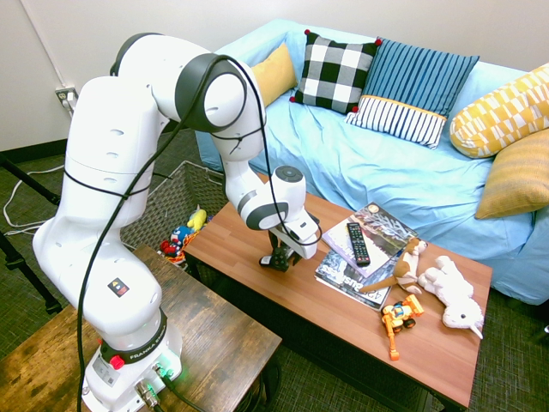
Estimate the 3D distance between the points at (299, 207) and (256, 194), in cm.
12.6
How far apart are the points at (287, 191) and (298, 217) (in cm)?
11.0
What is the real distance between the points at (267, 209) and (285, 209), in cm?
4.7
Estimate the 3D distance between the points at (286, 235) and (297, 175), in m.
0.223
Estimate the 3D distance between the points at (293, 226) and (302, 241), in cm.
4.8
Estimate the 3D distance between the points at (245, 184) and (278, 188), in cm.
8.8
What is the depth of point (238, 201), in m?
0.856
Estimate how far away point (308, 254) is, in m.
0.956
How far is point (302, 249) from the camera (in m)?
0.967
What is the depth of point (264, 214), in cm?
81.3
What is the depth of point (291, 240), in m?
0.990
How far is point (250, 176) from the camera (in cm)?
88.4
